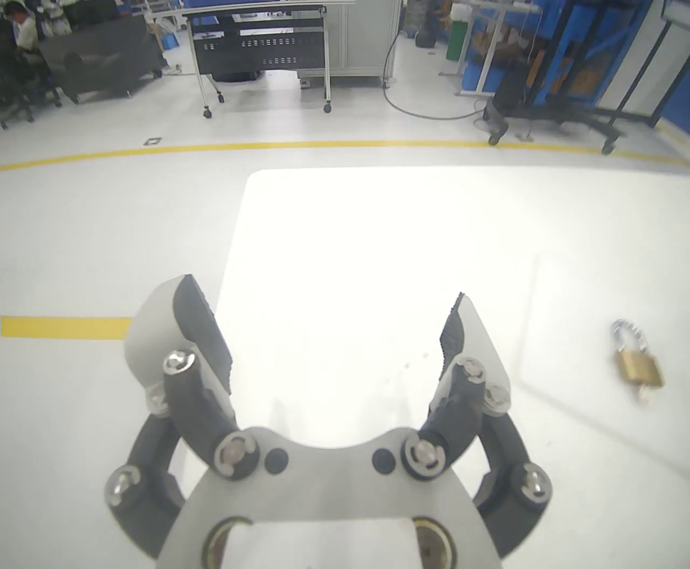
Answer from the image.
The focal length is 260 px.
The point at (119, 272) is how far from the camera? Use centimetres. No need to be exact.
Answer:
About 125 centimetres
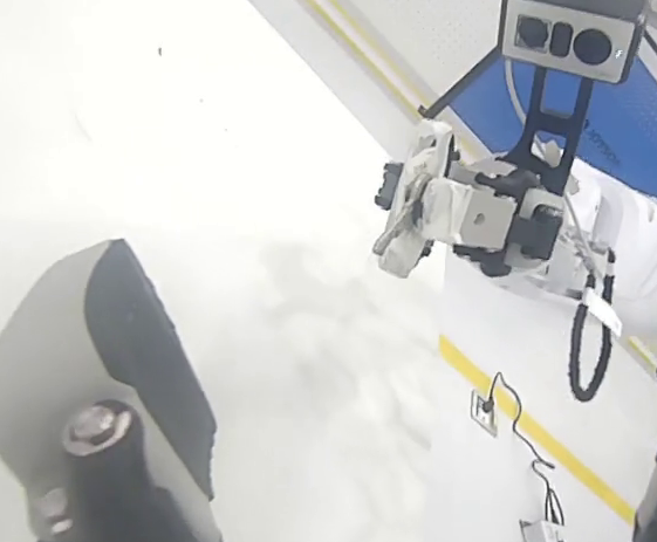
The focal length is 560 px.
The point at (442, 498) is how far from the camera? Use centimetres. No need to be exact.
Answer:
About 152 centimetres
